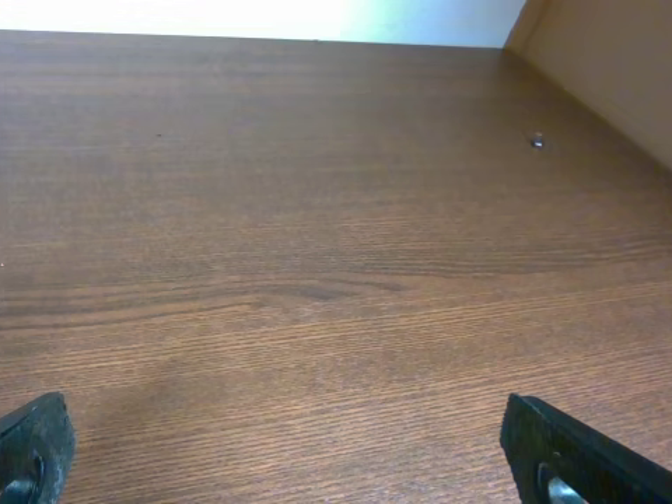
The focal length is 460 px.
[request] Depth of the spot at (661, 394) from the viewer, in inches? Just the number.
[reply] 11.7
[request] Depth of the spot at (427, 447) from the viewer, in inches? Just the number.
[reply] 9.4
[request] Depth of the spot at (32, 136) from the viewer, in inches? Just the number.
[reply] 13.7
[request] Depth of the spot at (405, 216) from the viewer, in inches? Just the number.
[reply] 14.7
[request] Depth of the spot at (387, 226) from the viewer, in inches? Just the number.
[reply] 14.1
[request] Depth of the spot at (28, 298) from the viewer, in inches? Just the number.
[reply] 9.7
